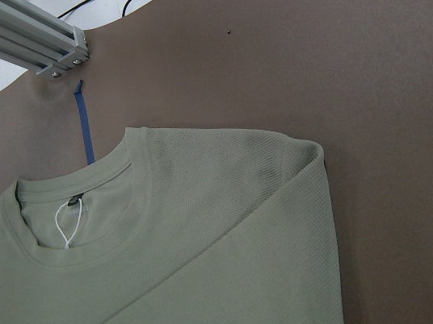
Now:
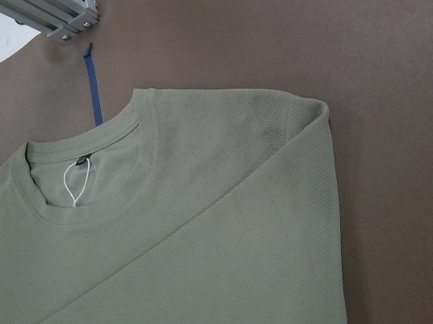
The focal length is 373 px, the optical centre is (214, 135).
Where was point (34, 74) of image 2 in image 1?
[23, 111]
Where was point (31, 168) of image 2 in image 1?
[21, 208]
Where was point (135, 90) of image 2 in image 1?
[127, 129]
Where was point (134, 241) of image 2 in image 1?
[129, 285]
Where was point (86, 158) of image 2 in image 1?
[78, 198]
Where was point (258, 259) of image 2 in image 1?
[257, 305]
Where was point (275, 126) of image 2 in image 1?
[270, 166]
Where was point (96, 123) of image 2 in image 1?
[88, 162]
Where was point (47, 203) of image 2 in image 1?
[38, 244]
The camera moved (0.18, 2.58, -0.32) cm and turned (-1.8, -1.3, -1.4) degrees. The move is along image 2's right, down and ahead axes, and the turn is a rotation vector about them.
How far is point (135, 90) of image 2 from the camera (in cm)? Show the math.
Match in image 1: (127, 129)
Lens distortion: small
With the camera's turn undone = (127, 129) rotated by (1.8, 1.3, 1.4) degrees = (136, 115)
Disparity in y = 115 - 90 = 25 px
Pixels from centre = 115 - 135 = -20 px
Depth = (focal length * move down - pixels from centre * move ahead) / disparity = (373 * 2.58 - (-20) * (-0.32)) / 25 = (962.34 - 6.4) / 25 = 955.94 / 25 = 38.2 cm
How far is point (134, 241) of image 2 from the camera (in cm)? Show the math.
Match in image 1: (129, 285)
Lens distortion: small
With the camera's turn undone = (129, 285) rotated by (1.8, 1.3, 1.4) degrees = (135, 269)
Disparity in y = 269 - 241 = 28 px
Pixels from centre = 269 - 135 = 134 px
Depth = (focal length * move down - pixels from centre * move ahead) / disparity = (373 * 2.58 - 134 * (-0.32)) / 28 = (962.34 - (-42.88)) / 28 = 1005.22 / 28 = 35.9 cm
